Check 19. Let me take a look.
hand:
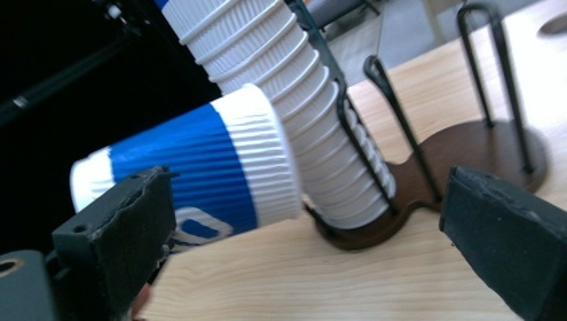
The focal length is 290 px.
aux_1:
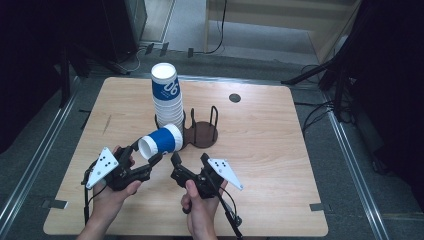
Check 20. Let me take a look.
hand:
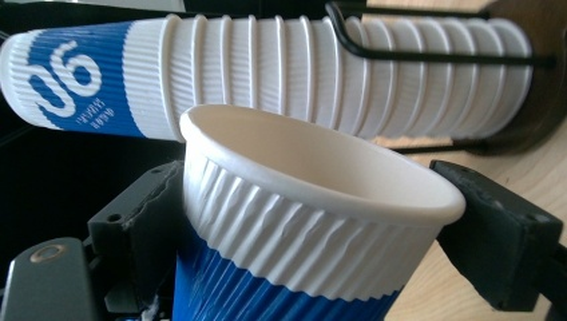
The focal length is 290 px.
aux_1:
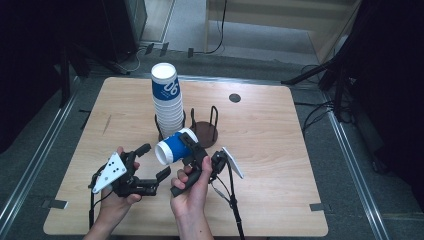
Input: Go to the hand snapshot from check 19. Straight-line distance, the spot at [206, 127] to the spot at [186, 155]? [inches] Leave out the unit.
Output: 0.6
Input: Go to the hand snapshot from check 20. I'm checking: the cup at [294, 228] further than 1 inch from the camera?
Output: Yes
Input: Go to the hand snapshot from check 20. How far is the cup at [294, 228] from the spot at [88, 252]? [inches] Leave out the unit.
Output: 1.9
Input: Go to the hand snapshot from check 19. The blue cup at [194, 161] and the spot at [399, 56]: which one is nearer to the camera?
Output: blue cup at [194, 161]
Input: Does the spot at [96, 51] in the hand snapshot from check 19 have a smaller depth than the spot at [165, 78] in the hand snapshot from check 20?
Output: No
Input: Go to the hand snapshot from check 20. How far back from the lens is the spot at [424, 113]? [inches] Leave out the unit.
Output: 6.9
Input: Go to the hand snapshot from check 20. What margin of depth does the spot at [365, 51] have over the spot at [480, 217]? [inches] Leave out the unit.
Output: 3.1
